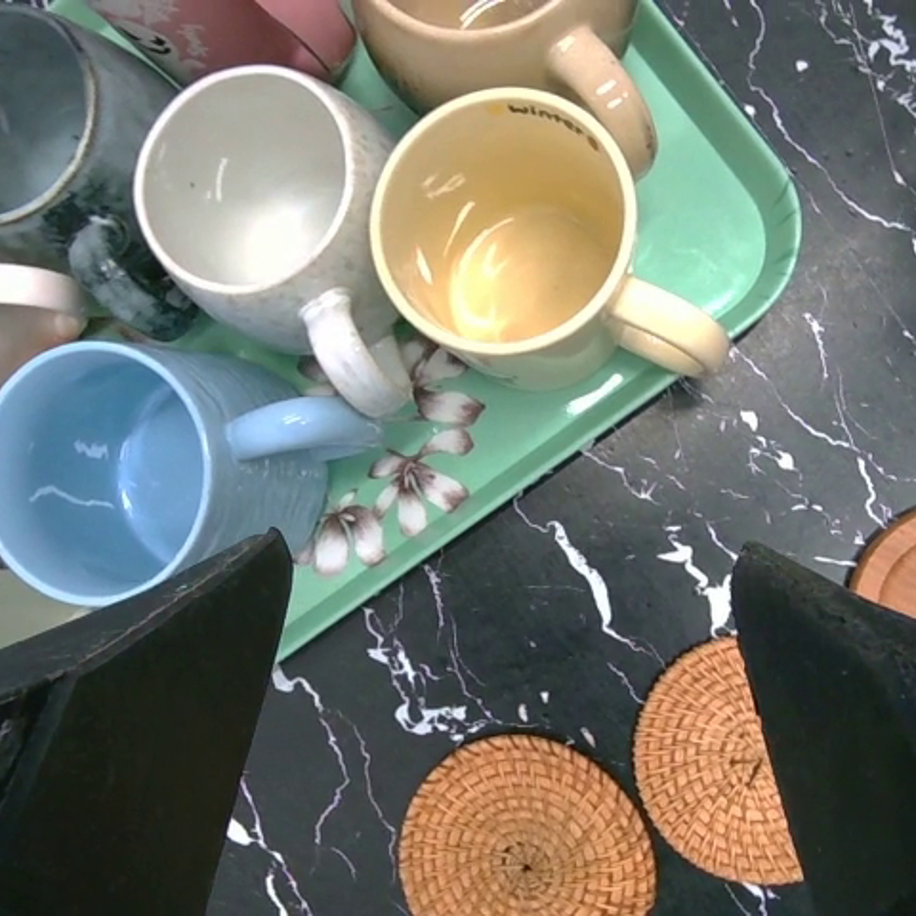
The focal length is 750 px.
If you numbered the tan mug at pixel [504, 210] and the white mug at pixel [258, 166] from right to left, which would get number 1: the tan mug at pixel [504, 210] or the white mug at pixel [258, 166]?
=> The tan mug
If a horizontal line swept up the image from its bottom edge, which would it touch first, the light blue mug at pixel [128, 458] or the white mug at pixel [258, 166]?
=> The light blue mug
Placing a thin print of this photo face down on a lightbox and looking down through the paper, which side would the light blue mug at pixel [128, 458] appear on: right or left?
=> Right
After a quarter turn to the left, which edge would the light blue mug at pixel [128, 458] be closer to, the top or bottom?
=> Bottom
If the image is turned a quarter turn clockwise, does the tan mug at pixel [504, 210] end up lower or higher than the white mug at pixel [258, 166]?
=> Lower
